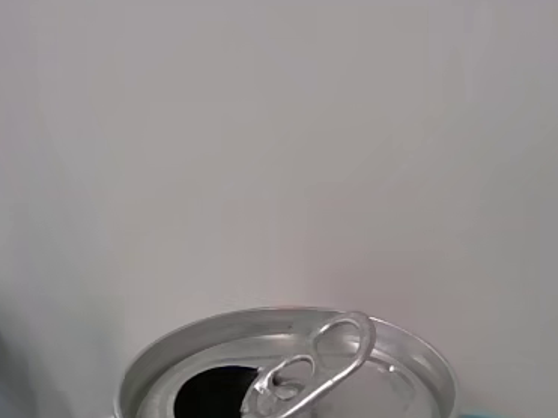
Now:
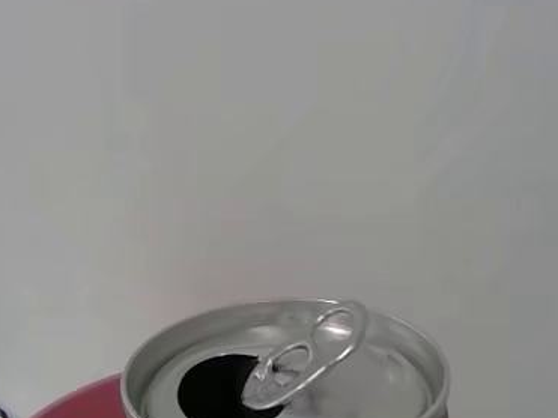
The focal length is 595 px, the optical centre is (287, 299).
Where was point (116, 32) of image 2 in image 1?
[281, 130]
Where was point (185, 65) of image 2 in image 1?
[326, 148]
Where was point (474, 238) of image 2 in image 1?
[498, 235]
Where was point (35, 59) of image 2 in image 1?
[222, 147]
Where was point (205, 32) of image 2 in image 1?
[339, 129]
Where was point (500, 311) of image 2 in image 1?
[516, 276]
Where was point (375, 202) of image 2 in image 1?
[442, 219]
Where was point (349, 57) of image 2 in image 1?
[424, 141]
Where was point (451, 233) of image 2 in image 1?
[486, 233]
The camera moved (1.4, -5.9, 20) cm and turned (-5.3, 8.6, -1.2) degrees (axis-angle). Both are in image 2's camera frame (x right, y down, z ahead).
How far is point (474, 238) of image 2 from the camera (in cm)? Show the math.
In image 1: (498, 235)
Lens distortion: small
Without the rotation = (498, 235) rotated by (5.3, -8.6, 1.2) degrees = (406, 186)
Shift in x = 406 − 474 = -68 px
Pixels from centre = 406 − 287 = 119 px
Depth = (focal length × move right − pixels from centre × move ahead) ÷ shift = (595 × 1.4 − 119 × 20) ÷ (-68) = (833 − 2380) ÷ (-68) = -1547 ÷ (-68) = 22.8 cm
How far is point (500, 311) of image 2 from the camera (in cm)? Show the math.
In image 1: (516, 276)
Lens distortion: small
Without the rotation = (516, 276) rotated by (5.3, -8.6, 1.2) degrees = (421, 226)
Shift in y = 226 − 311 = -85 px
Pixels from centre = 226 − 299 = -73 px
Depth = (focal length × move down − pixels from centre × move ahead) ÷ shift = (595 × (-5.9) − (-73) × 20) ÷ (-85) = (-3510.5 − (-1460)) ÷ (-85) = -2050.5 ÷ (-85) = 24.1 cm
